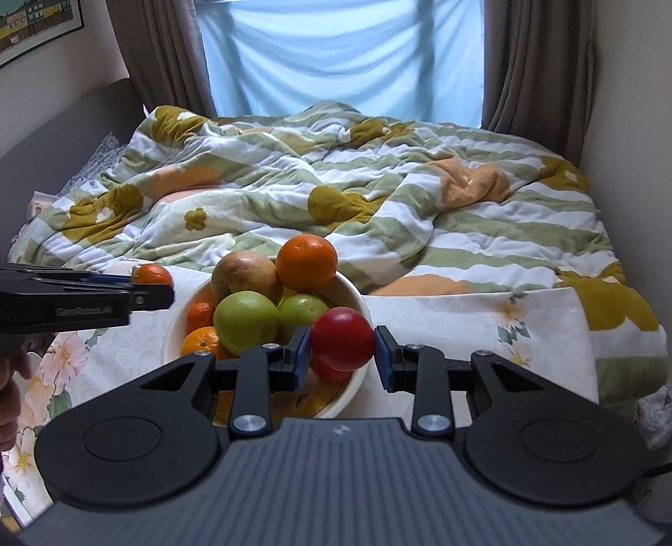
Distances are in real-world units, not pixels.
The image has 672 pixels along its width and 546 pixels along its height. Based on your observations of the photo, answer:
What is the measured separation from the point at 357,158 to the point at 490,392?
90.2cm

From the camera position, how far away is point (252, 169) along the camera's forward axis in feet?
2.819

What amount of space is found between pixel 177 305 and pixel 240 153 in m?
0.637

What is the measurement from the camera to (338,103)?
116.9 cm

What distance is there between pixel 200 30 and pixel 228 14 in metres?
0.153

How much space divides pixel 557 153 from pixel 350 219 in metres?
1.021

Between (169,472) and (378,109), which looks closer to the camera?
(169,472)

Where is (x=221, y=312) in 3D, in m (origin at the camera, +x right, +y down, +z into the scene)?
(-0.090, 0.041, 0.223)

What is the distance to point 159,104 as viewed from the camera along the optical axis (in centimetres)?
126.0

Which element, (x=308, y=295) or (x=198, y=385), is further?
(x=308, y=295)

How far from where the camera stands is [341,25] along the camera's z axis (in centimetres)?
106.3

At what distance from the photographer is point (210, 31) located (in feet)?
3.721

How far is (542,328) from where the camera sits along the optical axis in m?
0.263

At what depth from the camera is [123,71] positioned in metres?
1.142

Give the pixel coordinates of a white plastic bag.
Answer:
[654, 416]

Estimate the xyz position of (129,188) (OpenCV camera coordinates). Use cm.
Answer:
(-67.8, -22.5, 82.8)

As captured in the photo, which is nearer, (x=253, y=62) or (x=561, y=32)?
(x=561, y=32)

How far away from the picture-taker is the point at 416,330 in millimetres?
286

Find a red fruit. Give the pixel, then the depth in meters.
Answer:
[342,338], 0.126 meters
